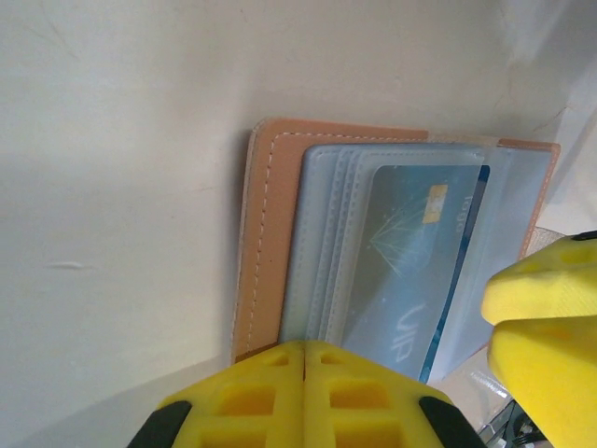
Which of these two is further from the camera: the blue credit card at pixel (411,252), pixel (235,84)?
=> The blue credit card at pixel (411,252) is farther.
Pixel (282,206) — depth?
=> I'd estimate 7.6cm.
What's the distance from my viewpoint to pixel (459,290)?
=> Somewhere near 13.5cm.
